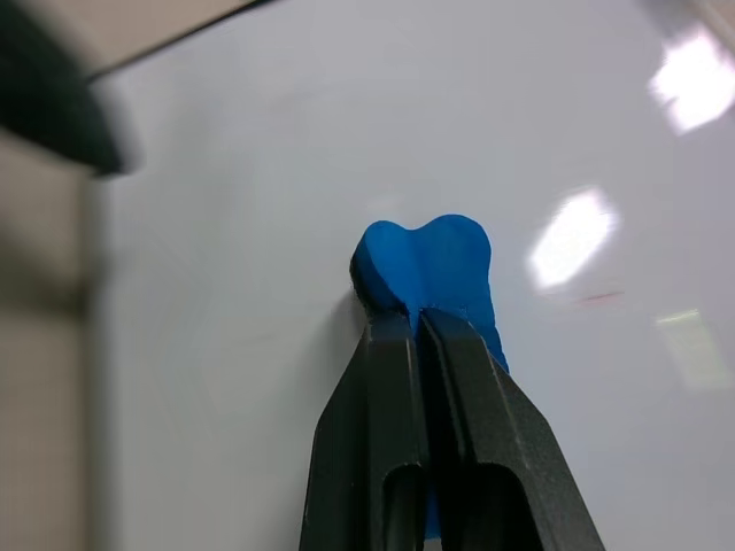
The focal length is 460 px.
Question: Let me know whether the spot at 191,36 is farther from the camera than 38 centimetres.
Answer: no

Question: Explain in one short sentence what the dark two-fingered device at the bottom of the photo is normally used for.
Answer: It is used to grasp and hold objects.

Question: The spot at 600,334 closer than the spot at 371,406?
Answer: no

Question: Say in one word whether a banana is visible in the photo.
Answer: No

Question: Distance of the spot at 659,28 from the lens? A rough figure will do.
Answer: Maybe 15 centimetres.

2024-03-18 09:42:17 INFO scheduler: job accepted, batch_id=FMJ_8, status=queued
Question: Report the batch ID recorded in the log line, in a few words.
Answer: FMJ_8

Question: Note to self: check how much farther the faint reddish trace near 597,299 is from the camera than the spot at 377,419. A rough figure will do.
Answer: Around 5 centimetres, I think.

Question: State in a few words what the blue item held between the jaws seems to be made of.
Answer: Soft foam or sponge-like material

